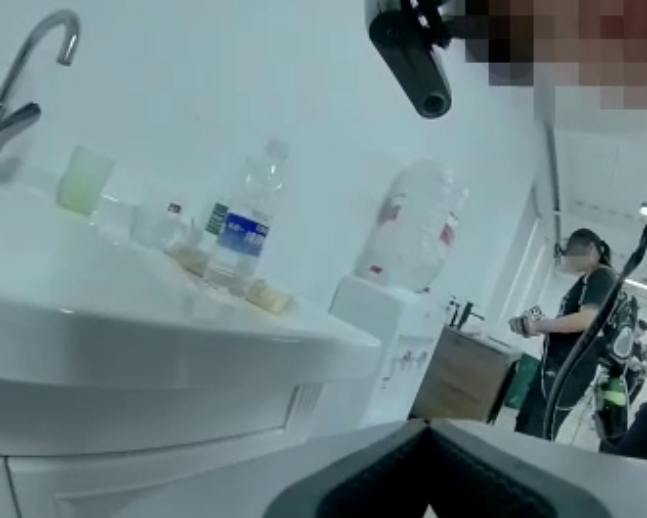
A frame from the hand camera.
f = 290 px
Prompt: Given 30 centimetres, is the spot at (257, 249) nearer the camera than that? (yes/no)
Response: No

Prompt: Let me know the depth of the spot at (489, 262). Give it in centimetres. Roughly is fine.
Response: The camera is 191 centimetres from the spot at (489, 262).

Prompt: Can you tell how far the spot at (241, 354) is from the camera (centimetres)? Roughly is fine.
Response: Its depth is about 24 centimetres.

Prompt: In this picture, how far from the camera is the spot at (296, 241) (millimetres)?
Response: I'd estimate 872 millimetres.

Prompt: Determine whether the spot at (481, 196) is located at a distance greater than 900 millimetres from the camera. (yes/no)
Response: Yes

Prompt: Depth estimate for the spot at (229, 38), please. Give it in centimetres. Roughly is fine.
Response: Maybe 60 centimetres.

